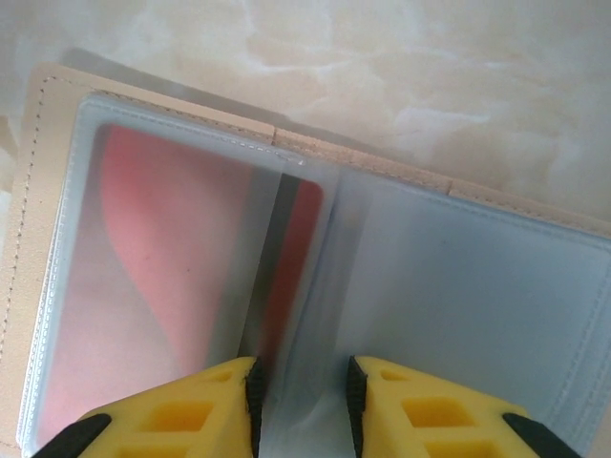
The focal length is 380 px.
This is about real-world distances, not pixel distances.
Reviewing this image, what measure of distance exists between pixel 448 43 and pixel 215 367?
0.091 meters

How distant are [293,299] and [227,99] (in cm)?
5.1

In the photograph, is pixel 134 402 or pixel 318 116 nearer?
pixel 134 402

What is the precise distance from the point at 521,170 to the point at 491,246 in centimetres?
2.0

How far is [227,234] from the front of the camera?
8.8cm

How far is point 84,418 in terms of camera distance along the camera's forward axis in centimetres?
6.2

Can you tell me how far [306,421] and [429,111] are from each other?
0.078 metres

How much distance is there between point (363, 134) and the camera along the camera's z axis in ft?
0.296

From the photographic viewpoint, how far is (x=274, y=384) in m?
0.090

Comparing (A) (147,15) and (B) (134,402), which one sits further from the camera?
(A) (147,15)

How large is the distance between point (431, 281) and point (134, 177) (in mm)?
75

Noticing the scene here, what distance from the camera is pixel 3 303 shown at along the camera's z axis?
0.338 ft

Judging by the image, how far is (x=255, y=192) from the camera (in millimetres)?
89

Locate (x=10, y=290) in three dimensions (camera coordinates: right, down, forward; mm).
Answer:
(-82, 16, 103)

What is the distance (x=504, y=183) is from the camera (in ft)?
0.290

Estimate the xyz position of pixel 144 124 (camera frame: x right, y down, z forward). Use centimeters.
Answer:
(-4.0, -2.7, 9.3)

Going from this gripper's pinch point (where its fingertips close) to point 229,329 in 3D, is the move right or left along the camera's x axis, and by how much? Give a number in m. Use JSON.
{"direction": "left", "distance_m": 0.019}

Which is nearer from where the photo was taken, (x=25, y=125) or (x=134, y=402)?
(x=134, y=402)

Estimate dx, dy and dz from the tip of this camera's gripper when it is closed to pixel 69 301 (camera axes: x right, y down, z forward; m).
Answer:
(-0.063, -0.018, 0.004)

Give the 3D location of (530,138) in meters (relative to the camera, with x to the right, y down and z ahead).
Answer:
(0.053, -0.022, 0.087)

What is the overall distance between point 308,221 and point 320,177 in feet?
0.035

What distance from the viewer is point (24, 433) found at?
10.5 centimetres

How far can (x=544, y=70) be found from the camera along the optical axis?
0.280ft

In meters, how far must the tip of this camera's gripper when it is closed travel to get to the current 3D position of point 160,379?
0.037
